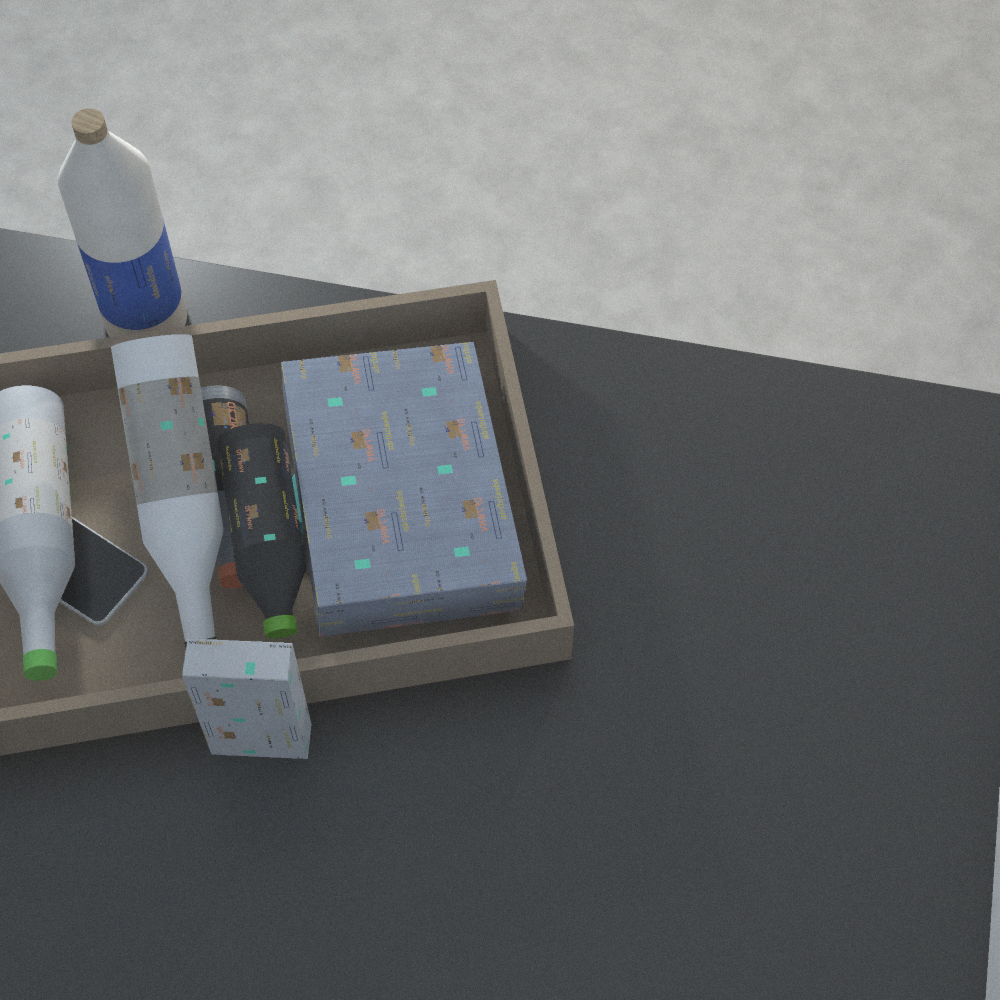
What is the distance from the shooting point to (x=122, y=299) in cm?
180.3

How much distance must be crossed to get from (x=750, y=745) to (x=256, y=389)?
2.056 feet

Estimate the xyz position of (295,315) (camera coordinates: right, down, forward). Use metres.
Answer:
(-0.208, -0.188, 1.816)

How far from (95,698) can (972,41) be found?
2.293 metres

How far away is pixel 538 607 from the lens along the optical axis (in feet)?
5.692

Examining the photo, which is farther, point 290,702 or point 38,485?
point 38,485

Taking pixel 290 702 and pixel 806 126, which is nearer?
pixel 290 702

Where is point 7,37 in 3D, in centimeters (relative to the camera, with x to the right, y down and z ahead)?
(-89.9, -84.5, 325.8)

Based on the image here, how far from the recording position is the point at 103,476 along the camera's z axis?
71.10 inches

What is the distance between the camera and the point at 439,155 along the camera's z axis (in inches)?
122.98

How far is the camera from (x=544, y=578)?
1.714m

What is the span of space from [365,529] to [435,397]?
169 millimetres

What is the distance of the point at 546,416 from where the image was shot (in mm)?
1846

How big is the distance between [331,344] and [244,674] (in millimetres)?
475

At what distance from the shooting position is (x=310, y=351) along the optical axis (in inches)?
73.49

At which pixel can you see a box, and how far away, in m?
(248, 697), 1.538 m

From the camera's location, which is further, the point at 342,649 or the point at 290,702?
the point at 342,649

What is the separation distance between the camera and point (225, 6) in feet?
10.815
